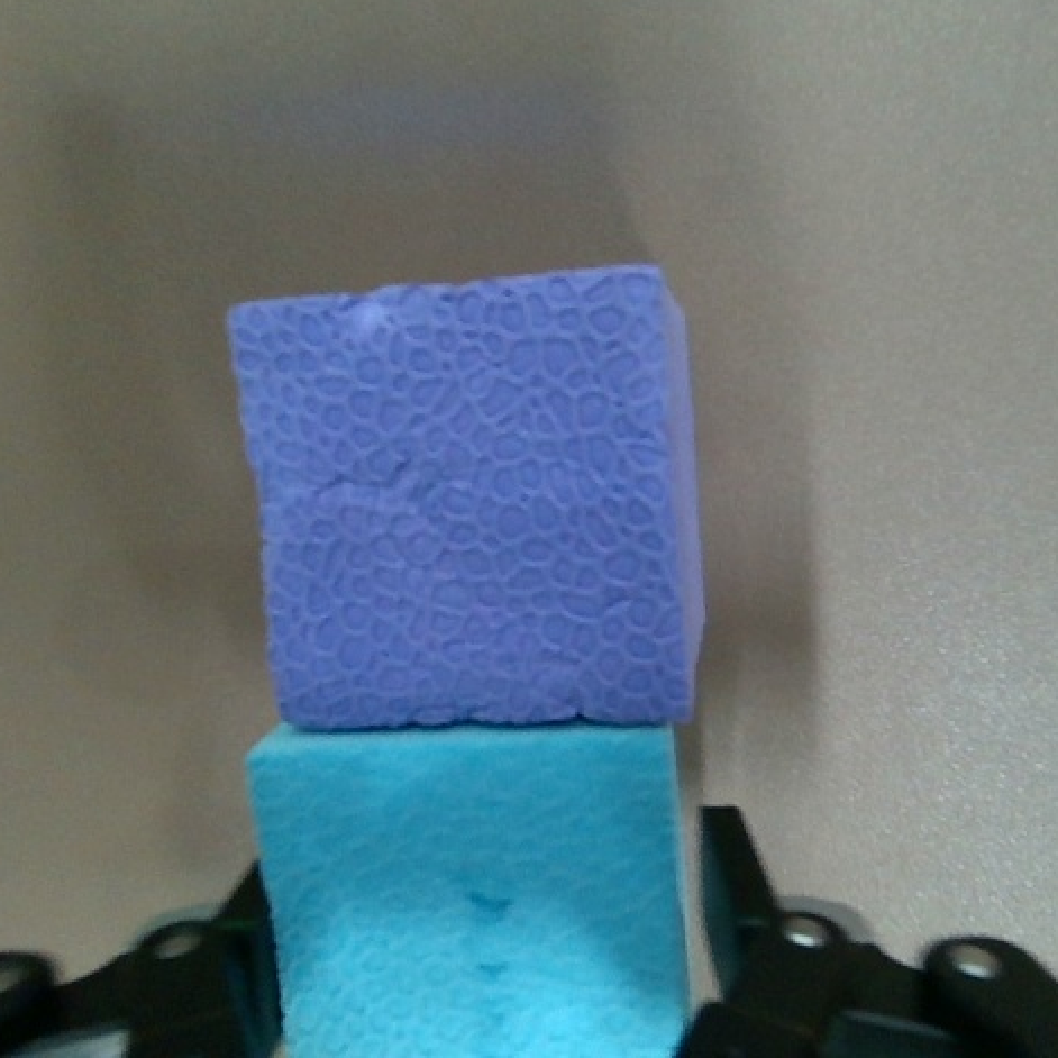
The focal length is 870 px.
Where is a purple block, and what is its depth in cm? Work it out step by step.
Pixel: (470, 452)
Endpoints: (453, 285), (491, 722)
Size in the image = √((491 − 453)² + (722 − 285)²) = 439 px
True size ≈ 5.5 cm
Depth = focal length × true size / size in the image = 870 × 5.5 / 439 = 10.9 cm
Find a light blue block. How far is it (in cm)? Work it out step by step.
Pixel: (475, 895)
Endpoints: (271, 893), (680, 890)
Size in the image = √((680 − 271)² + (893 − 890)²) = 409 px
True size ≈ 5.6 cm
Depth = focal length × true size / size in the image = 870 × 5.6 / 409 = 11.9 cm
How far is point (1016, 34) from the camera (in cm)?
14.7
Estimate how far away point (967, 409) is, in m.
0.155
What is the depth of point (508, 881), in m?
0.113
